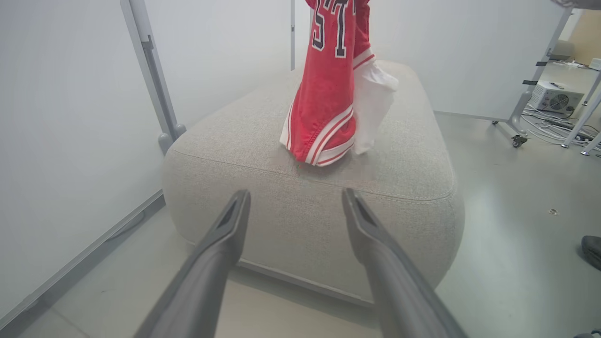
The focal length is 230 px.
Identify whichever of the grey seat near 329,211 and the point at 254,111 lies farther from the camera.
The point at 254,111

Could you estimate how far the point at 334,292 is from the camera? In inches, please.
17.8 in

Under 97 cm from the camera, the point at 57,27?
Yes

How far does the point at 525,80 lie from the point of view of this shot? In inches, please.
44.9 in

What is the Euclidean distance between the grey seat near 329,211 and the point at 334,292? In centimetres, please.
20.4 cm

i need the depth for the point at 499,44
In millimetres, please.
1100 mm

